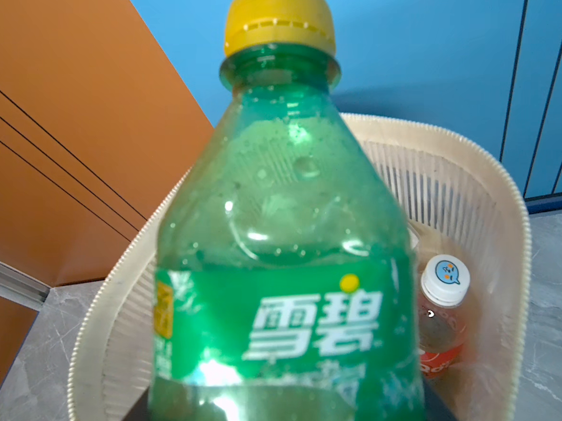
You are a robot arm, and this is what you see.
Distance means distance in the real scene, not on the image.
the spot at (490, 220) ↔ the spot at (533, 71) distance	21.1cm
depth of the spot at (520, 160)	38.9cm
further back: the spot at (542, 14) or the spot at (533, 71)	the spot at (533, 71)
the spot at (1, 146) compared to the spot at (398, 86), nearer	the spot at (398, 86)
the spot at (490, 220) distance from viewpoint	18.9cm
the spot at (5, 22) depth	29.7cm
